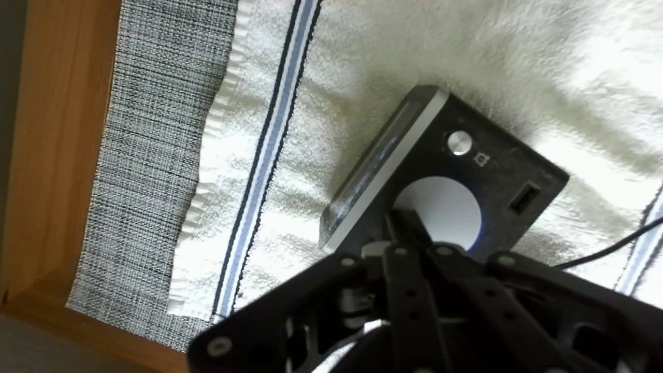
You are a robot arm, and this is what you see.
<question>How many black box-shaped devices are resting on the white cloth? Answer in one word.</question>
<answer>One</answer>
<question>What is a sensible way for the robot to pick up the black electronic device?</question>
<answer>Grip it gently by its solid sides and avoid pulling on its cord or pressing its buttons.</answer>
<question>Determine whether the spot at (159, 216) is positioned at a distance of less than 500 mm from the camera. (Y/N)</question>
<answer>Y</answer>
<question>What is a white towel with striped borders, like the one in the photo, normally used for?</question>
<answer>drying things</answer>
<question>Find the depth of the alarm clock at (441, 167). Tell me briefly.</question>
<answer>About 169 mm from the camera.</answer>
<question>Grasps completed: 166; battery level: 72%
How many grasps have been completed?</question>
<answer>166 grasps have been completed.</answer>
